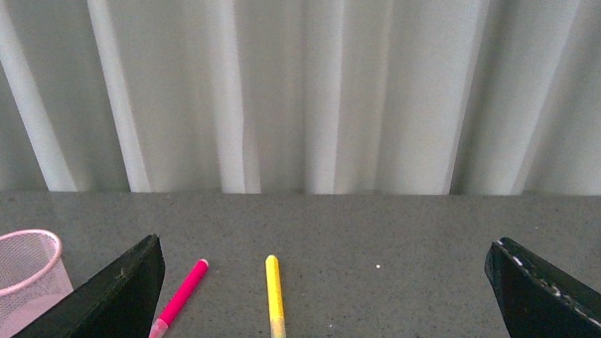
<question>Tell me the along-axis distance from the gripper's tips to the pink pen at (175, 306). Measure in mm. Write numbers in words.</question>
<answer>two hundred nineteen millimetres</answer>
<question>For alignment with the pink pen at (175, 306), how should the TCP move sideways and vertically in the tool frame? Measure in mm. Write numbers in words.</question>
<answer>one hundred thirty-two millimetres left, two hundred eighty-nine millimetres down</answer>
